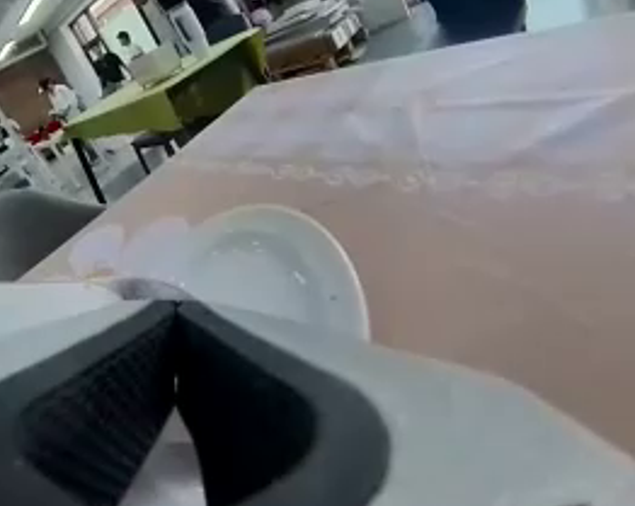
Question: Pick the nearer of point (98, 156) and point (338, 185).
Answer: point (338, 185)

Question: I need to know: is point (309, 185) over 10 centimeters from the camera? Reply YES or NO.
Answer: YES

Question: how far is point (309, 185) from point (321, 100) in real life
Use cm.
Answer: around 14.2 centimeters

Question: How much distance lies between point (231, 90) and point (59, 49), point to point (cm)?
Answer: around 425.5 centimeters

Question: How far is point (231, 90) from where the picture was taken (cm)?
Answer: around 140.5 centimeters

